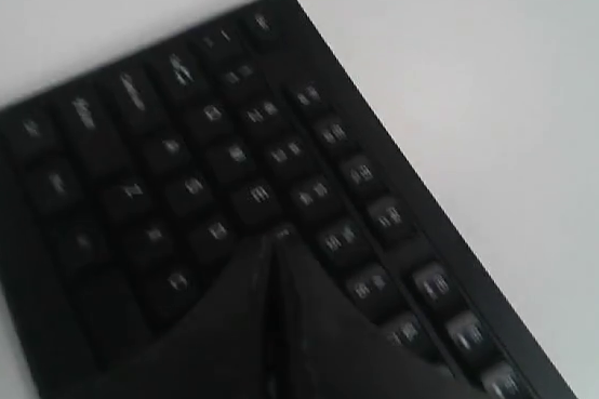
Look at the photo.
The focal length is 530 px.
Operator: Teleop check — nudging the hand 20 cm forward, would it still be short of the keyboard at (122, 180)?
Robot: No.
Operator: Is the keyboard left or right of the robot hand?
Robot: Left.
